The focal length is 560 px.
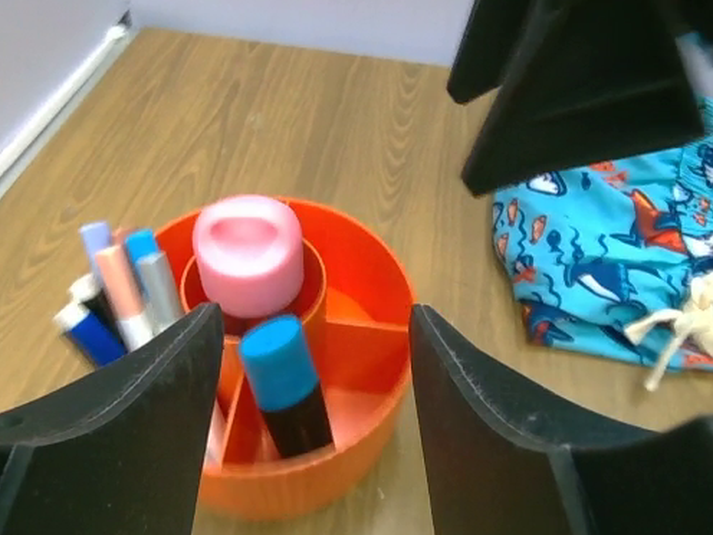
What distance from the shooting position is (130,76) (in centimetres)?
53.3

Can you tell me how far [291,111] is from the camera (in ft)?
1.667

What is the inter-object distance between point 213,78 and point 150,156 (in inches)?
4.72

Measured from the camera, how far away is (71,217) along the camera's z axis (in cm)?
41.7

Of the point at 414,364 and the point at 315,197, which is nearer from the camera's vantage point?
the point at 414,364

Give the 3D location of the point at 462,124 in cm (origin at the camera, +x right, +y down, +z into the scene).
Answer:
(9.5, -13.0, 50.8)

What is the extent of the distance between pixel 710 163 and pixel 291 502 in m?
0.370

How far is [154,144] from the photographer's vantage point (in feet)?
1.552

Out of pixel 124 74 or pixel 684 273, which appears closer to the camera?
pixel 684 273

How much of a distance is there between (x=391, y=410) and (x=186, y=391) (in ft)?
0.450

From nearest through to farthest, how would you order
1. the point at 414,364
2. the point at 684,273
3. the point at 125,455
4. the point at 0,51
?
the point at 125,455 < the point at 414,364 < the point at 684,273 < the point at 0,51

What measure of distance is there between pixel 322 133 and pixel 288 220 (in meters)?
0.294

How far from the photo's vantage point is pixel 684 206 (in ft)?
1.303

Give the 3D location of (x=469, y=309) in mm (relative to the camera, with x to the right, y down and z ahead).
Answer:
(76, 28, 384)

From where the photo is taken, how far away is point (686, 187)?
40.5 centimetres

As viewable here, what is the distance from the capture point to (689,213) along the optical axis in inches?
15.50

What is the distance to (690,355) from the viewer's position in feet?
1.158

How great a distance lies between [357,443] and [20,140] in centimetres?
42.5

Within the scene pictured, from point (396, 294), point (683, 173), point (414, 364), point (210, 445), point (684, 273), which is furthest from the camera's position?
point (683, 173)

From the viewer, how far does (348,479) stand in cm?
26.5

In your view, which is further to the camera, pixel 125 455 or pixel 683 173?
pixel 683 173

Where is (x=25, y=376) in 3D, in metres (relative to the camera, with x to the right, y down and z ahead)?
(-0.202, 0.066, 0.337)
